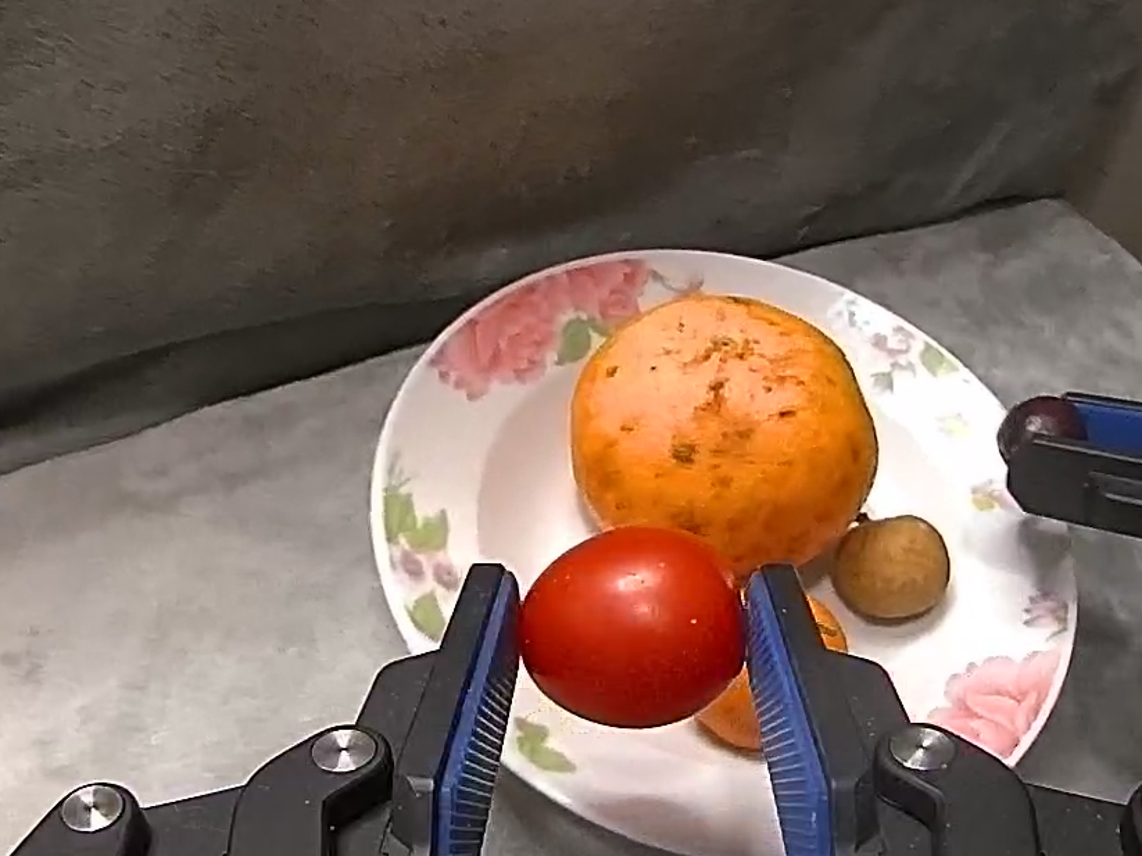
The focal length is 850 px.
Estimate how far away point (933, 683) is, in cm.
18.8
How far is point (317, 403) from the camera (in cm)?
23.4
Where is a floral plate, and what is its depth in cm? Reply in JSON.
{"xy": [457, 475], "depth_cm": 20.3}
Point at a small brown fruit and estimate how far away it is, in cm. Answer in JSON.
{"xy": [890, 568], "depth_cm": 20.0}
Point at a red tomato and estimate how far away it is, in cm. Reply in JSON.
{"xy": [633, 623], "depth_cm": 10.9}
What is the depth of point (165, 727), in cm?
16.0
